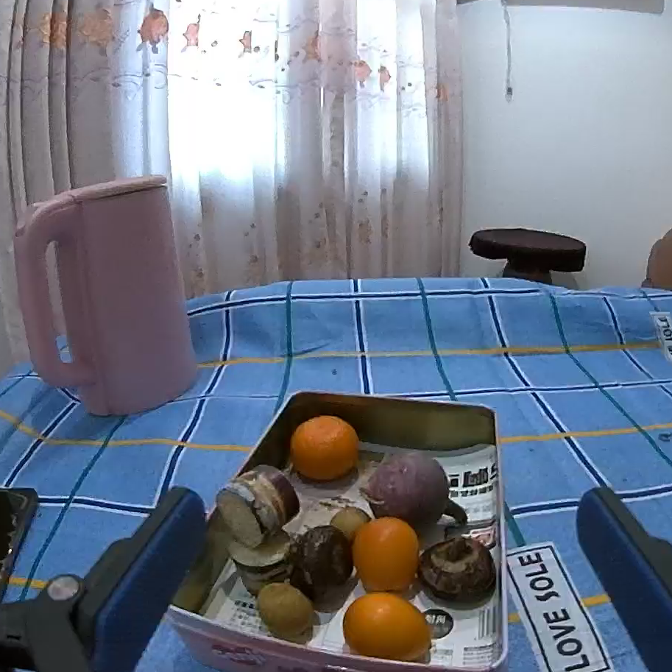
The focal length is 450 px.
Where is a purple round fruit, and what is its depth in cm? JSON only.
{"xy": [408, 487], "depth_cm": 23.9}
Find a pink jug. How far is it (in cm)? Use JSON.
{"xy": [108, 316], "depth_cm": 34.2}
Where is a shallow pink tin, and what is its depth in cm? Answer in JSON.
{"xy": [344, 666], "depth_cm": 14.4}
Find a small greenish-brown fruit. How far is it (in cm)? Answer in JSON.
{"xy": [286, 611], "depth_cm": 18.2}
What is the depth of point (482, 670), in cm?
13.3
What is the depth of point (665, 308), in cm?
51.1
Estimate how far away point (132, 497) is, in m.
0.270
